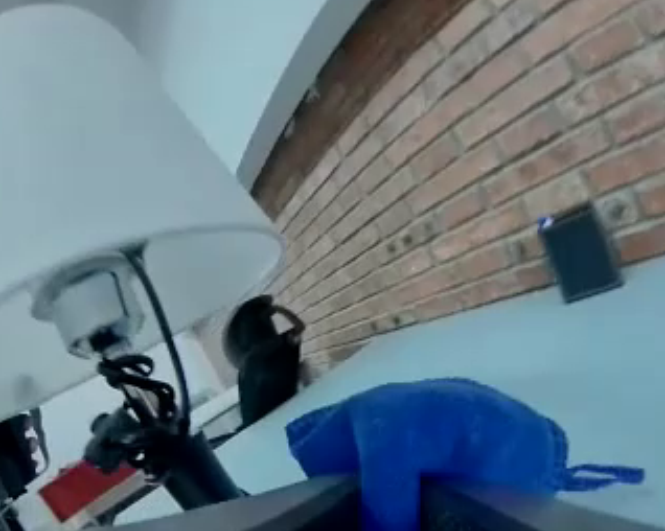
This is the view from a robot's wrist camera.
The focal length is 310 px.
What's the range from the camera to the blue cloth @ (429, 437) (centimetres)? About 8.7 cm
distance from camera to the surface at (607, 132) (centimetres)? About 37.2 cm
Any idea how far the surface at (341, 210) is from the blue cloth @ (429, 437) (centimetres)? About 87.4 cm
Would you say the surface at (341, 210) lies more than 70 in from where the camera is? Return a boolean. False
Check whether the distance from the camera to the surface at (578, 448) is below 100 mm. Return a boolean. False
